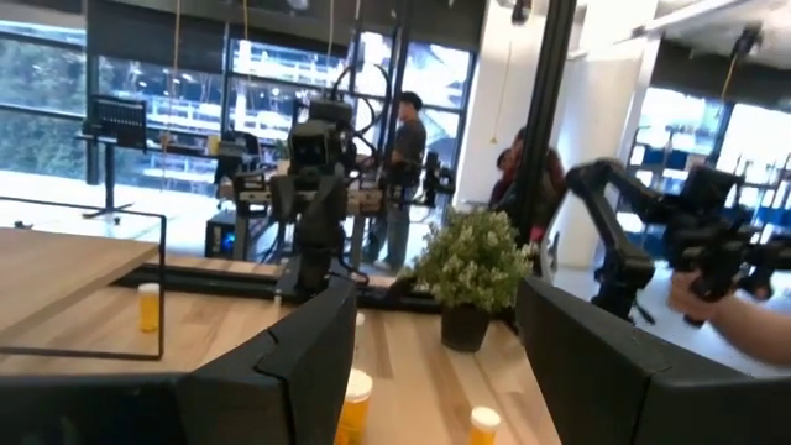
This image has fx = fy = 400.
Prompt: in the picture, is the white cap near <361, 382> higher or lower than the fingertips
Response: Lower.

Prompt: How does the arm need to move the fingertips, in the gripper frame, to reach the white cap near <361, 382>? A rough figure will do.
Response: Left by 48 mm, then down by 219 mm, then forward by 216 mm.

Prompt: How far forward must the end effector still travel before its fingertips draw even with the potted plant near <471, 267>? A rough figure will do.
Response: 392 mm.

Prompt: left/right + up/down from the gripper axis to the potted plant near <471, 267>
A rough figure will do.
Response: Right by 85 mm, then down by 181 mm.

